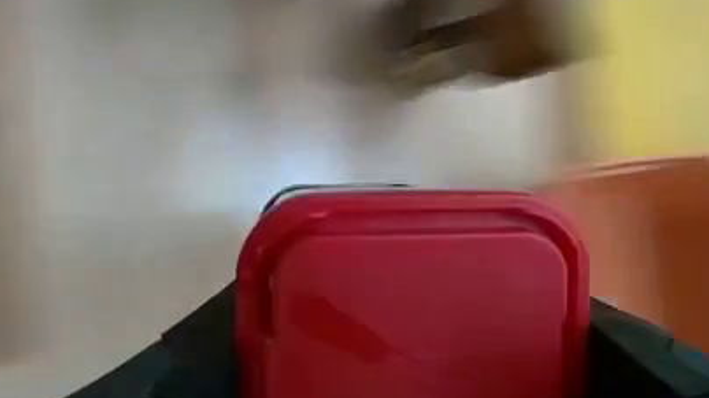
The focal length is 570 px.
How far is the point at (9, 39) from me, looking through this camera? 9.6 in
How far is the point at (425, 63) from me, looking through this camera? 12.3 in
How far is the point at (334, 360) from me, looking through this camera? 2.7 in
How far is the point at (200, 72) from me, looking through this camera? 10.8 in
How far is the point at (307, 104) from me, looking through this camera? 11.7 in
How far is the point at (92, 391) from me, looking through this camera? 2.5 in
